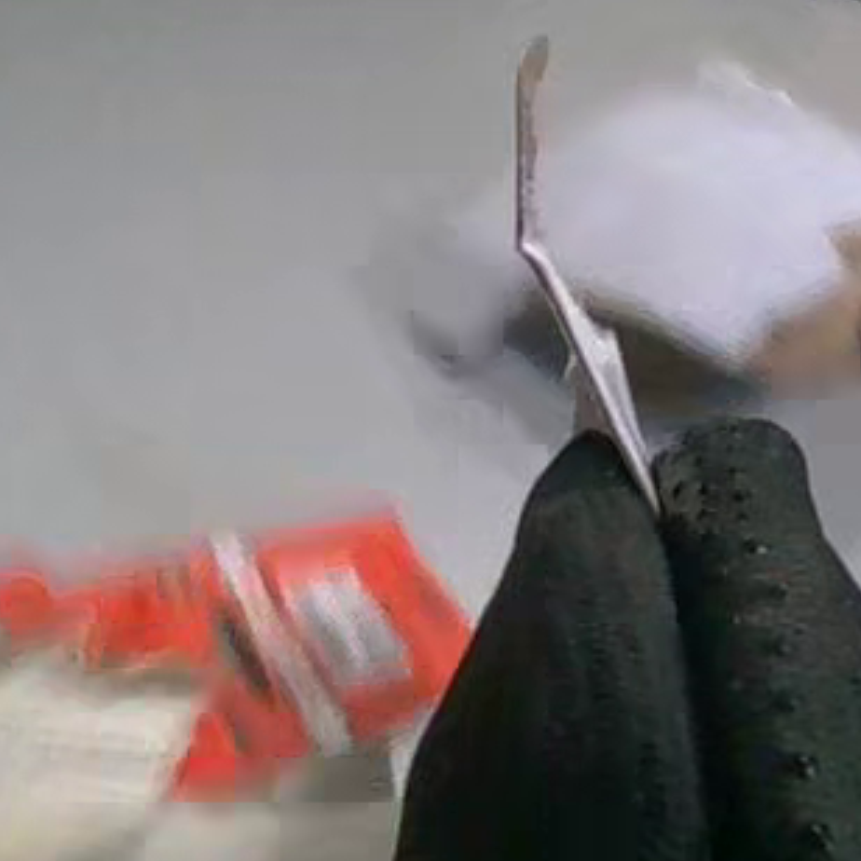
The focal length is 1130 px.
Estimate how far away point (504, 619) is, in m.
0.070
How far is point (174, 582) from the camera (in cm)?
25.5
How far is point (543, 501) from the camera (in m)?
0.084
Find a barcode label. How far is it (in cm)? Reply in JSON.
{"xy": [359, 644], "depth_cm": 24.9}
